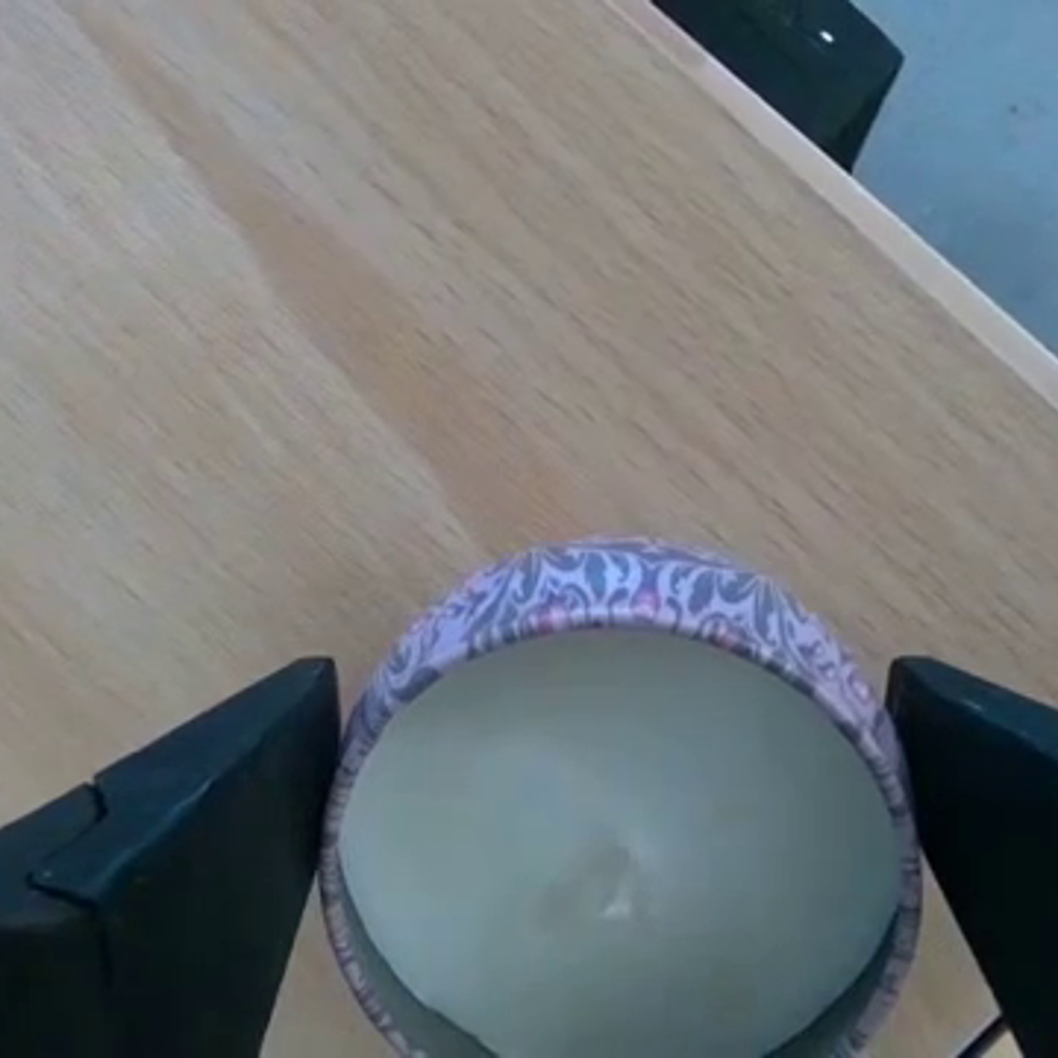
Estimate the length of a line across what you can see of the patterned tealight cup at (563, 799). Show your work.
Actual size ≈ 5.5 cm
Endpoints: (330, 799), (909, 799)
Size in pixels = 909 − 330 = 579 px
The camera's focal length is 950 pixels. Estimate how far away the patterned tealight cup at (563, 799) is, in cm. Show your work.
Distance from the camera = focal length × actual size / size in pixels = 950 × 5.5 / 579 = 9.0 cm
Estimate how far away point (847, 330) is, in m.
0.125
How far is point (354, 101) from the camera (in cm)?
12.9
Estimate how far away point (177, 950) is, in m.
0.069
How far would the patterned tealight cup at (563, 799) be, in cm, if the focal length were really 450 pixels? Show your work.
Distance from the camera = focal length × actual size / size in pixels = 450 × 5.5 / 579 = 4.3 cm
